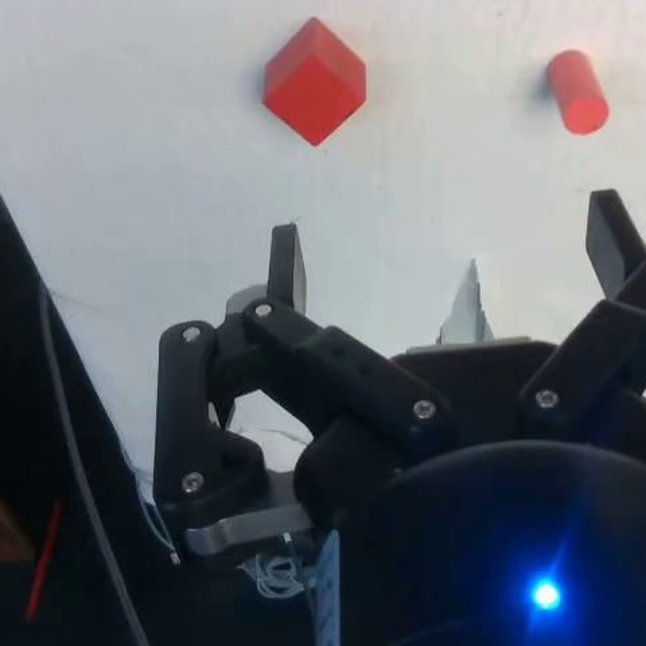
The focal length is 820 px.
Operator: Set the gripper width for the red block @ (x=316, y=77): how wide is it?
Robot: 6.4 centimetres
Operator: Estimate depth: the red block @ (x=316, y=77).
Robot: 51.6 centimetres
